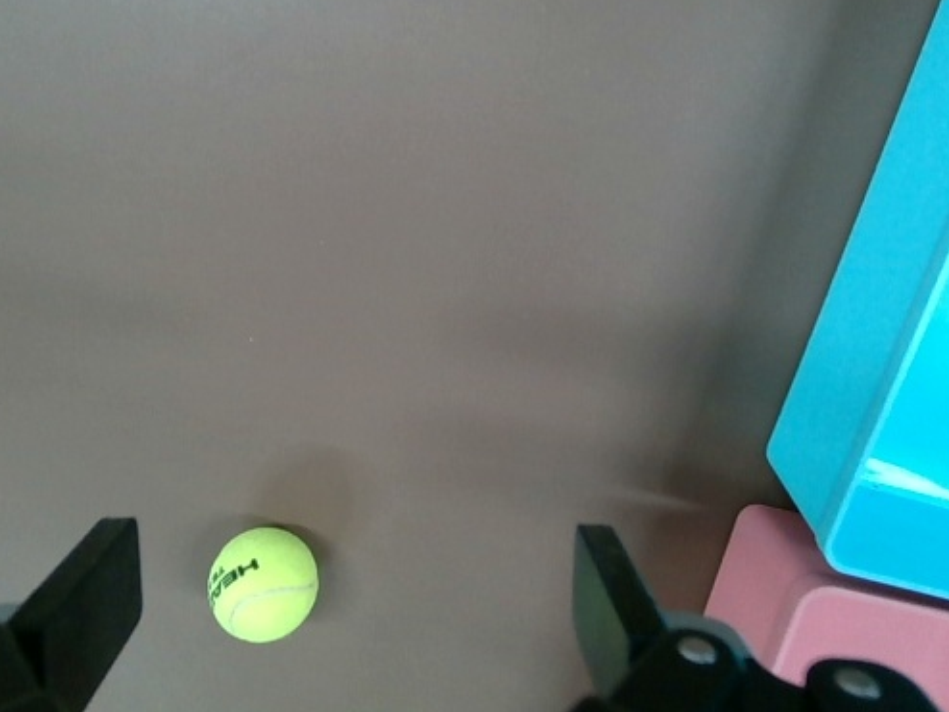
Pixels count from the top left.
### Would the tennis ball be on the left or right hand side of a person facing the camera head-on? Return JSON.
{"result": "right"}

### Which side of the frame, right or left, is free of the tennis ball? Return JSON.
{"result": "right"}

